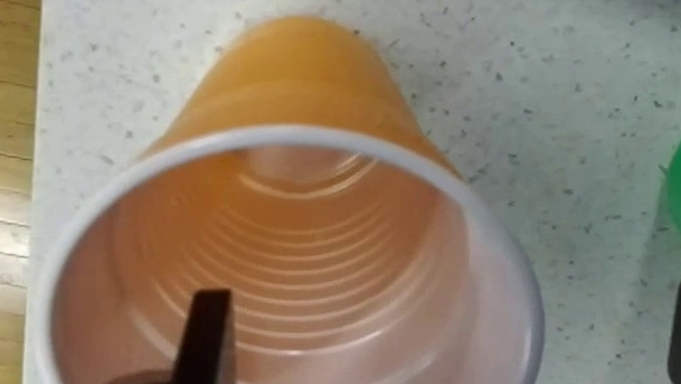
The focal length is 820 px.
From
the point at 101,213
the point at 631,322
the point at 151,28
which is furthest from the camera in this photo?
the point at 631,322

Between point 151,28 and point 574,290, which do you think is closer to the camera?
point 151,28

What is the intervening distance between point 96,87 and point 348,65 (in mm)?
94

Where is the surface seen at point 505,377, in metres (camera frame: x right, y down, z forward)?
(0.033, 0.037, 0.162)

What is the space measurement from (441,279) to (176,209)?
0.070 m

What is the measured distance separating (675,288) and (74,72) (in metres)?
0.207

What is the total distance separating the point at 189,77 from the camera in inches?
9.64

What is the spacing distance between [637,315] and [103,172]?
186 millimetres

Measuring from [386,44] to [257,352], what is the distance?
0.100 metres

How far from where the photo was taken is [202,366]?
0.415ft

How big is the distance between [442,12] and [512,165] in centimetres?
5.4

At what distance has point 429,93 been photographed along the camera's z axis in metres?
0.248

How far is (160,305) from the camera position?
0.601 feet

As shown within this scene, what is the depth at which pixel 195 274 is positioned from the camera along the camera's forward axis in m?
0.202

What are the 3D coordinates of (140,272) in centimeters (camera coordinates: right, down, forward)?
(-4.5, 1.8, 18.1)

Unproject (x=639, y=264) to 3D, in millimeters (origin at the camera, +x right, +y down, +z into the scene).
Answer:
(98, 24, 276)

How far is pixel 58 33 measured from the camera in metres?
0.239

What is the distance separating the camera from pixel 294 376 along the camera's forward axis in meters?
0.190

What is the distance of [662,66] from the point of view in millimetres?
246

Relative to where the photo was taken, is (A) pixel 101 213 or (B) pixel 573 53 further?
(B) pixel 573 53

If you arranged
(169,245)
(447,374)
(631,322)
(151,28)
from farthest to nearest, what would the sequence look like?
(631,322) > (151,28) > (169,245) > (447,374)

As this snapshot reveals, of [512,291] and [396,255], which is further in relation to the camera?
[396,255]

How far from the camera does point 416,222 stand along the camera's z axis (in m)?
0.217
